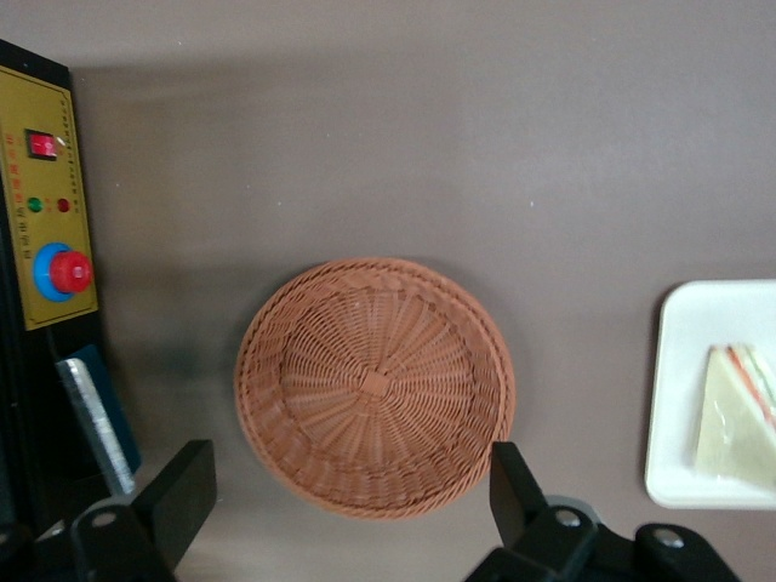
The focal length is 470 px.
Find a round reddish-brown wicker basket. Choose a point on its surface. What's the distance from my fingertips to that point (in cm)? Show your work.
Where the fingertips would meet: pixel (356, 448), depth ≈ 16.3 cm
Round reddish-brown wicker basket: pixel (376, 378), depth ≈ 52.6 cm
Ahead = object depth - fingertip depth = 52.6 - 16.3 = 36.3 cm
Right of the fingertips ≈ -0.4 cm
Down from the fingertips ≈ 3.9 cm
Straight-line distance = sqrt(ahead^2 + right^2 + down^2) = sqrt(36.3^2 + (-0.4)^2 + 3.9^2) = 36.5 cm
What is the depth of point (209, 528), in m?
0.601
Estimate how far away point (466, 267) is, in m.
0.509
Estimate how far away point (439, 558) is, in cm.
59.1
